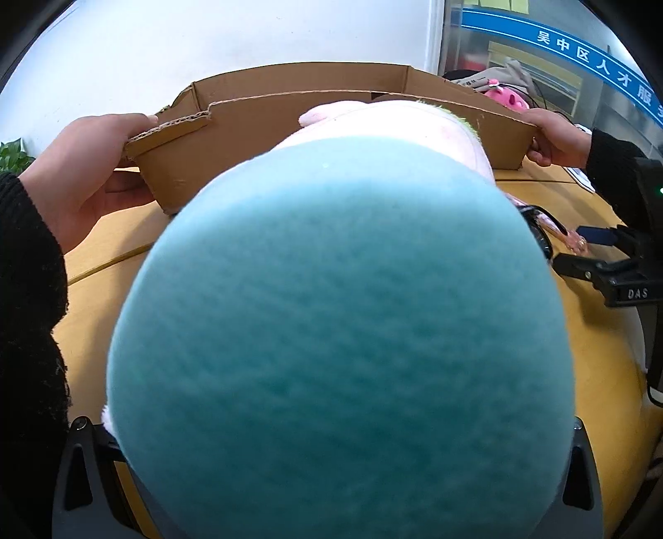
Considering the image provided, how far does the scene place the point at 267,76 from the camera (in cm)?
30.6

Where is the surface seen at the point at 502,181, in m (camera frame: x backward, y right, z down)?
(-0.235, 0.209, -0.124)

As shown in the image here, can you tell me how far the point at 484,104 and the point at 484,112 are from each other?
128 millimetres

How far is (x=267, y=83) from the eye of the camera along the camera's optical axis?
1.037 ft

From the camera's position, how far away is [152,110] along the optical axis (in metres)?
0.587

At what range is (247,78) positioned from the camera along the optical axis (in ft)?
0.976

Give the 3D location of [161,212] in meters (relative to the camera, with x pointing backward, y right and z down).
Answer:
(-0.203, -0.162, -0.071)

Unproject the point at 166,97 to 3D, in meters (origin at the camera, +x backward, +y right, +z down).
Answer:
(-0.575, -0.565, -0.656)

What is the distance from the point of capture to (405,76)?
36.6cm

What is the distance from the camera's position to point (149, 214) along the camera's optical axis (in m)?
0.203

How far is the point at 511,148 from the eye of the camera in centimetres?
23.1

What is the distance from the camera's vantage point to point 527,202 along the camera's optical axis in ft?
0.716

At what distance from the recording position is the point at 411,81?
0.373 meters
